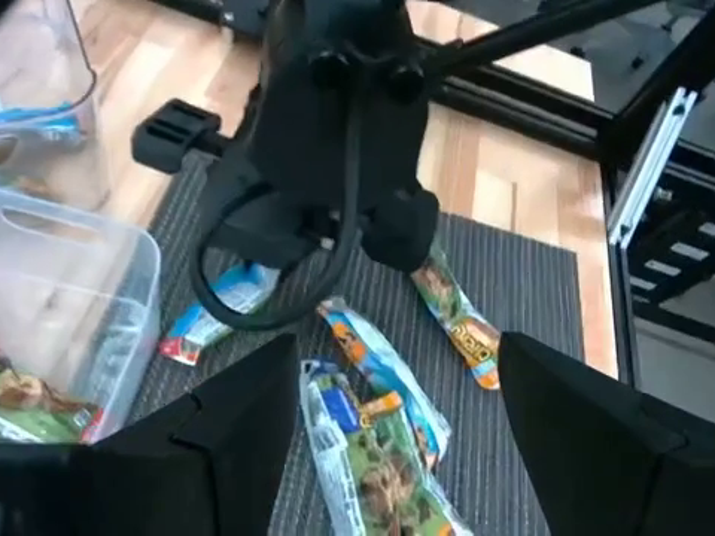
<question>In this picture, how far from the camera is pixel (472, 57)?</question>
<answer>0.46 m</answer>
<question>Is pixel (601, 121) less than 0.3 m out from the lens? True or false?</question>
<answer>false</answer>
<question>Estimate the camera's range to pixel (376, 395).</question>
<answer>0.33 m</answer>
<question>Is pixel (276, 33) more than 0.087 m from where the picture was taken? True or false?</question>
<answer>true</answer>
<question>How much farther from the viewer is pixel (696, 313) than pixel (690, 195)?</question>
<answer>1.07 m</answer>
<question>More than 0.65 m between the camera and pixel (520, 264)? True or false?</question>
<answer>false</answer>
